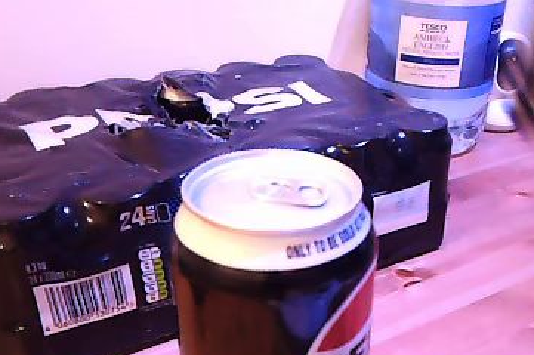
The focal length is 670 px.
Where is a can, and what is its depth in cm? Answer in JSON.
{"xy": [272, 265], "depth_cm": 17.8}
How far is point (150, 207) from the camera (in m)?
0.441
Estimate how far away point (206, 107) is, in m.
0.582
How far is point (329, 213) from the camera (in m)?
0.187
